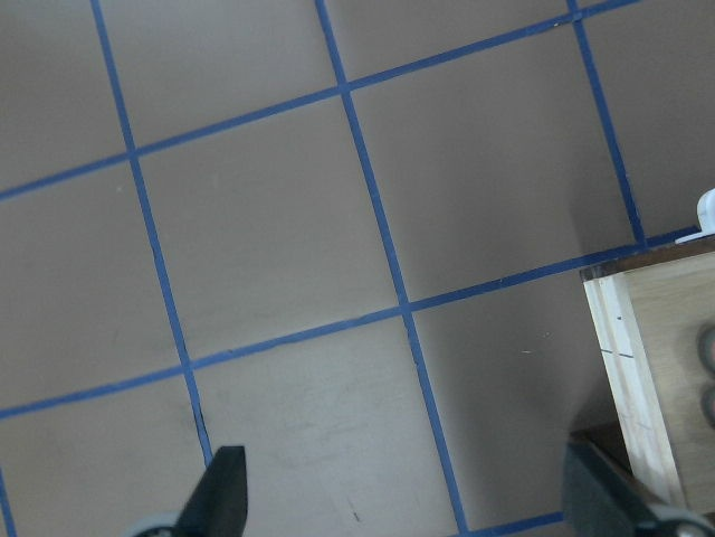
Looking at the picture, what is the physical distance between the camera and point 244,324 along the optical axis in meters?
0.546

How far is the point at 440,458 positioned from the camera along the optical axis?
524 millimetres

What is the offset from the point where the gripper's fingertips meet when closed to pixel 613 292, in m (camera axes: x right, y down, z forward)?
(0.162, -0.041, 0.196)

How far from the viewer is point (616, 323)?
367 millimetres

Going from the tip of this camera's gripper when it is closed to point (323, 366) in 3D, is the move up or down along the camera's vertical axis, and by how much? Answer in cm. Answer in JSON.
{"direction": "down", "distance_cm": 4.4}

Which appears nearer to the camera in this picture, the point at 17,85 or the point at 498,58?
the point at 498,58

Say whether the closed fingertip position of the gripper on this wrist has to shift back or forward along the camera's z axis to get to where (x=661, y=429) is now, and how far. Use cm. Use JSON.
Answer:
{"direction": "forward", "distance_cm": 18.5}

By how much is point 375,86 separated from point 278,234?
0.184 m

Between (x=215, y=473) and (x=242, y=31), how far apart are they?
0.530 meters

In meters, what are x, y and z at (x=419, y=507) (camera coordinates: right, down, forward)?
(0.058, 0.244, 0.525)

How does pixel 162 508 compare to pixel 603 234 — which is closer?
pixel 603 234

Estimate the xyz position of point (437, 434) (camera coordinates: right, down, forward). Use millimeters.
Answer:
(76, 170, 525)

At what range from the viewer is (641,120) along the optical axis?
0.512 meters

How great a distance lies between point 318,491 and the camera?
21.08 inches

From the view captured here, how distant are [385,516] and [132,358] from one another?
31.5 cm

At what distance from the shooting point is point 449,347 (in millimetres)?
525

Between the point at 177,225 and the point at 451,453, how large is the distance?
1.226 feet

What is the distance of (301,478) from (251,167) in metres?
0.330

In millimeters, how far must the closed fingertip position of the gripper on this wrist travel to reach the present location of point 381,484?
404

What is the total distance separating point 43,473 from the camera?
565 millimetres

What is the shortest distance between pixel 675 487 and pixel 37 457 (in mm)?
612

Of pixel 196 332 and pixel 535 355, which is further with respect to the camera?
pixel 196 332

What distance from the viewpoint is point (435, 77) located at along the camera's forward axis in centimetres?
53.2

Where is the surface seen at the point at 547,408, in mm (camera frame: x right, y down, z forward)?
(185, 141, 515)

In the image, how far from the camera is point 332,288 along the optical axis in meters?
0.538
